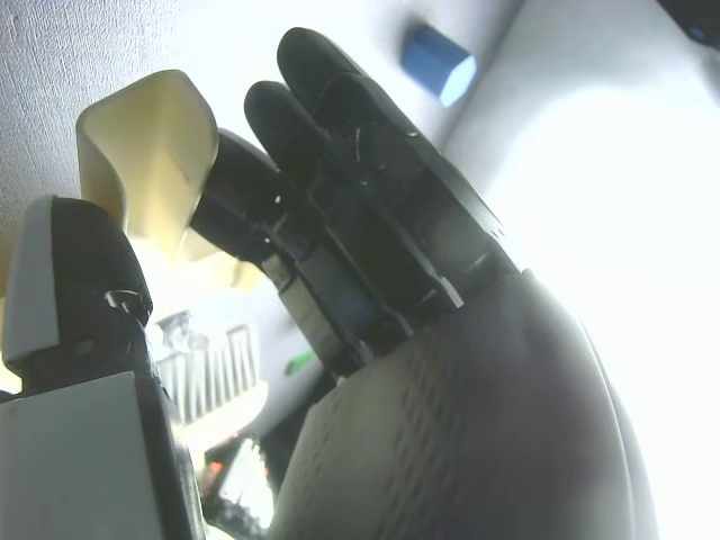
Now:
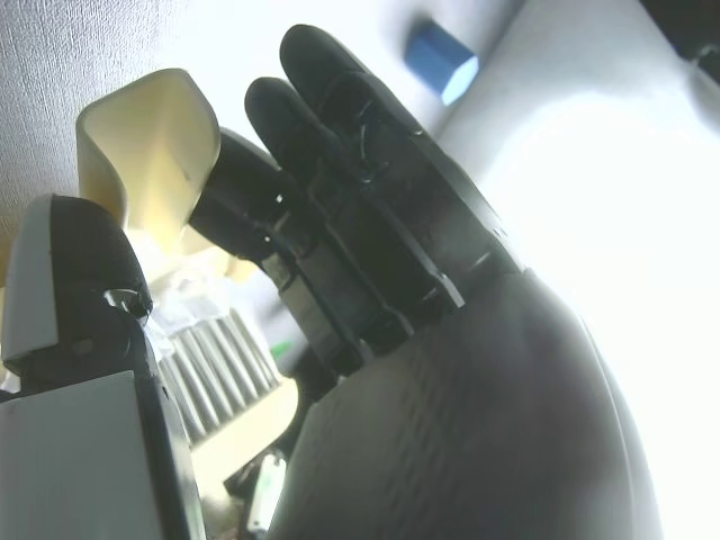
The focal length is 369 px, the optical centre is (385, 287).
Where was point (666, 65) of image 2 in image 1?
[677, 51]
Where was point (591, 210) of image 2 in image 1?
[607, 207]
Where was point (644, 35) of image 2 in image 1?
[650, 23]
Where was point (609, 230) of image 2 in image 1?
[627, 226]
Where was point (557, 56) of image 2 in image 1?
[562, 51]
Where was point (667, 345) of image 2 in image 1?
[698, 346]
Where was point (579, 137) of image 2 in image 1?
[590, 132]
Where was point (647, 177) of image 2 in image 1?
[664, 169]
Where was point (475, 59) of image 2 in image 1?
[471, 59]
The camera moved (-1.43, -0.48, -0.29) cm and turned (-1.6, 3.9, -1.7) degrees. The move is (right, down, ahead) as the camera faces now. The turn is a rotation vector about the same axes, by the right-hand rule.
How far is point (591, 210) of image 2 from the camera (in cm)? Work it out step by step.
Same point in image 1: (607, 207)
Lens distortion: small
Without the rotation = (607, 207) rotated by (1.6, -3.9, 1.7) degrees = (578, 205)
Shift in x = 578 - 591 = -13 px
Pixels from centre = 578 - 385 = 193 px
Depth = (focal length · move right - pixels from centre · move ahead) / shift = (369 · (-1.43) - 193 · (-0.29)) / (-13) = (-527.67 - (-55.97)) / (-13) = -471.7 / (-13) = 36.3 cm
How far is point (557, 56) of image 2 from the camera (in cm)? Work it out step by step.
Same point in image 1: (562, 51)
Lens distortion: small
Without the rotation = (562, 51) rotated by (1.6, -3.9, 1.7) degrees = (542, 49)
Shift in x = 542 - 557 = -15 px
Pixels from centre = 542 - 385 = 157 px
Depth = (focal length · move right - pixels from centre · move ahead) / shift = (369 · (-1.43) - 157 · (-0.29)) / (-15) = (-527.67 - (-45.53)) / (-15) = -482.14 / (-15) = 32.1 cm
